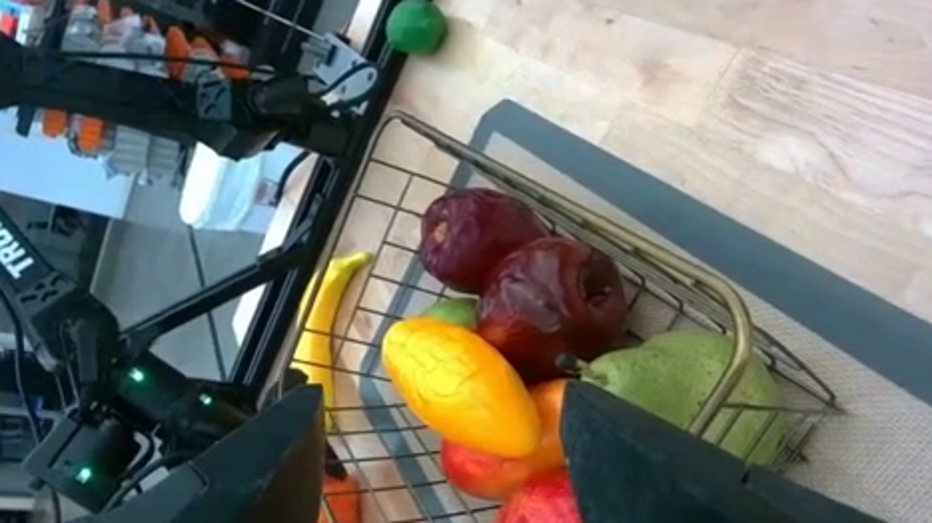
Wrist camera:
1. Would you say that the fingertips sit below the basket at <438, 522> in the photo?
no
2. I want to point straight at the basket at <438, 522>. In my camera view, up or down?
down
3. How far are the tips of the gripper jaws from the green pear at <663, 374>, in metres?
0.182 m
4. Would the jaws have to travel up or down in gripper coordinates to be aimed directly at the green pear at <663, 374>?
down
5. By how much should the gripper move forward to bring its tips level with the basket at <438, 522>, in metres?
0.296 m
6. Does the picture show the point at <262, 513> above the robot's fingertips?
no
